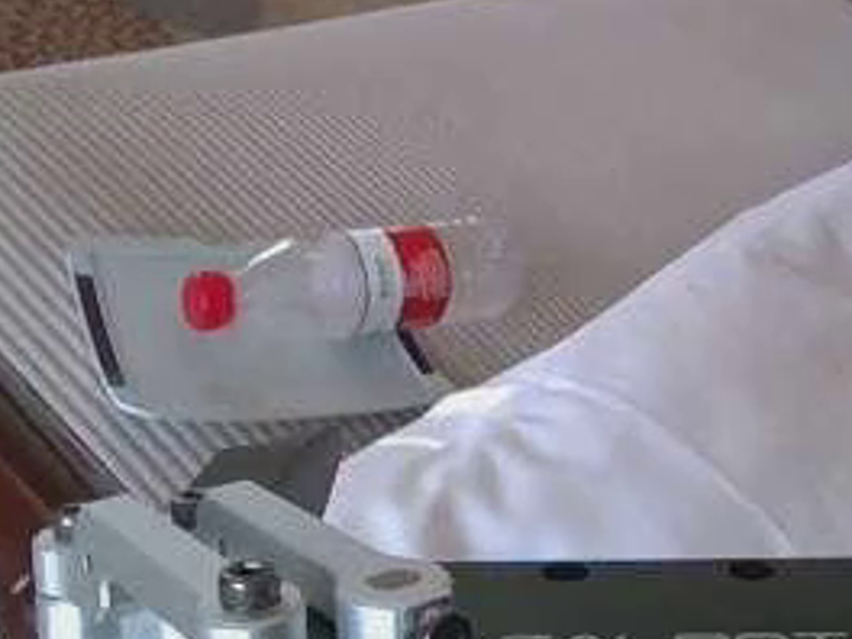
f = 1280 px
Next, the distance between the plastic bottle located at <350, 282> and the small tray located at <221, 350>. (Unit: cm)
7.9 centimetres
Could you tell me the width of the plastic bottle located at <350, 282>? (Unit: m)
0.061 metres
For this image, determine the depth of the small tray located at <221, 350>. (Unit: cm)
68.6 centimetres
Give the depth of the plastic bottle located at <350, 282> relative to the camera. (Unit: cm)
71.8 centimetres
